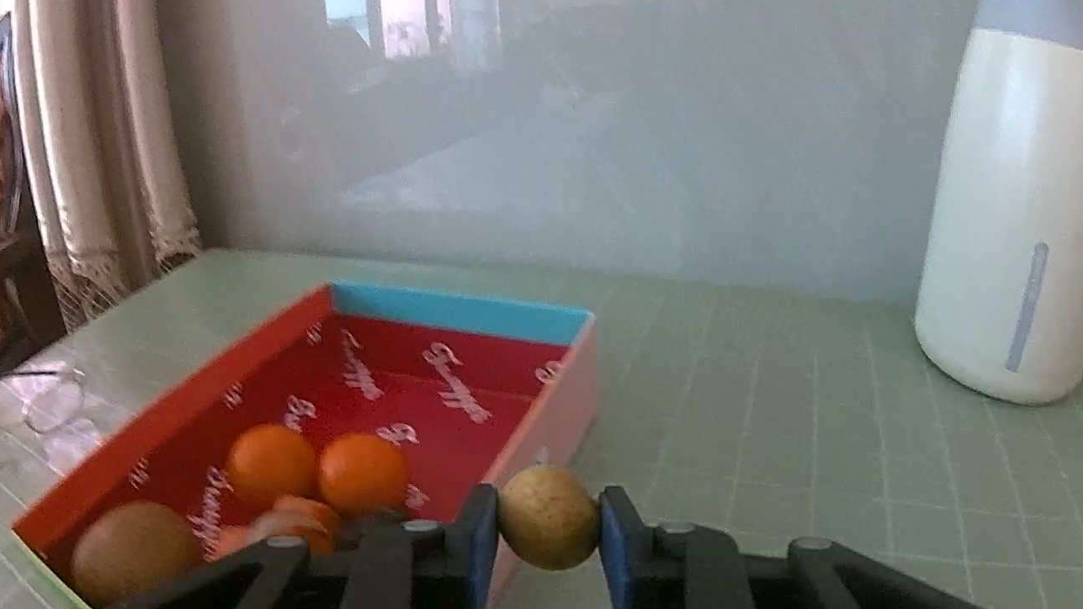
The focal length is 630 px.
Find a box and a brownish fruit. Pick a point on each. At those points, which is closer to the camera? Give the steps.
Box: pixel (480, 386), depth: about 35.4 cm
Brownish fruit: pixel (546, 511), depth: about 12.4 cm
Comparison: 12.4 < 35.4
Closer: brownish fruit
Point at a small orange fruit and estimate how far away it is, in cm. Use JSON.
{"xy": [363, 473], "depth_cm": 24.8}
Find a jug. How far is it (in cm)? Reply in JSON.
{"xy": [1032, 185], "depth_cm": 25.6}
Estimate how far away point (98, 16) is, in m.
0.501
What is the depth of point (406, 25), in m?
0.482
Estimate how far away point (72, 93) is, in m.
0.502
